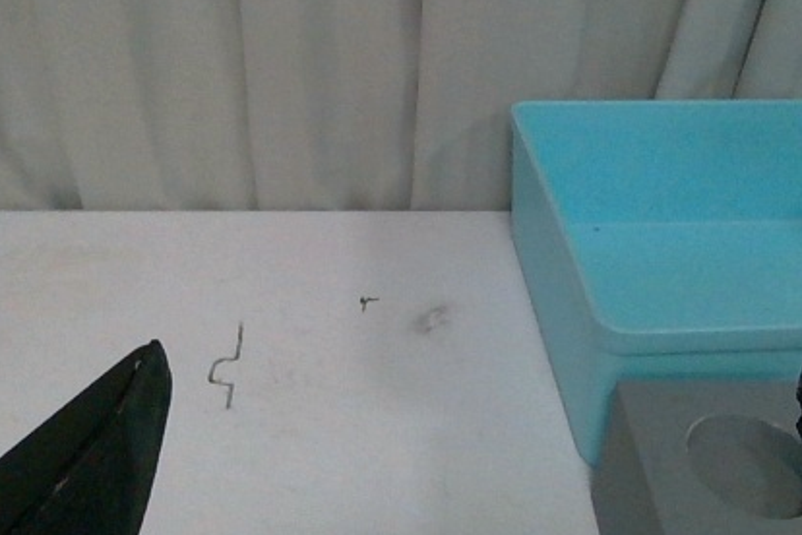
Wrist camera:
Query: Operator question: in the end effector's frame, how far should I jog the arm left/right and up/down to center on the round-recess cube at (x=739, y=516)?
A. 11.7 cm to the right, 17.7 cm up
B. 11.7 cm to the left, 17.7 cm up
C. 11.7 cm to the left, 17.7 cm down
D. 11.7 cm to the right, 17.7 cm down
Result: D
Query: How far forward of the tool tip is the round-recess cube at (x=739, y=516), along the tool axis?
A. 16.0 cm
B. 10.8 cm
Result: B
